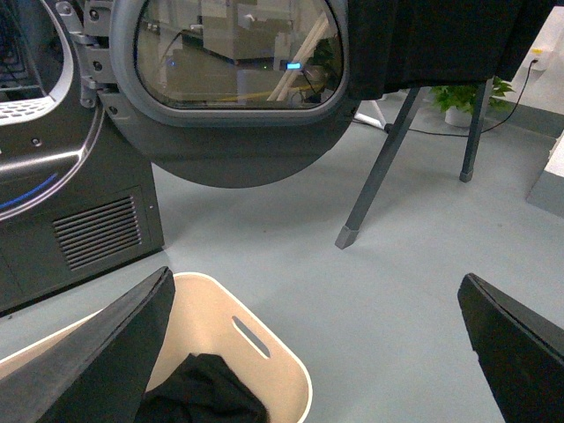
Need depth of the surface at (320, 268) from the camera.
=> Around 0.900 metres
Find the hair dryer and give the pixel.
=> No hair dryer in this image
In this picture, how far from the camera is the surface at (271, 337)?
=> Around 0.412 metres
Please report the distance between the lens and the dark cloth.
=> Around 0.490 metres
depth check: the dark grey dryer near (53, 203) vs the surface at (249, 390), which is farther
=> The dark grey dryer near (53, 203)
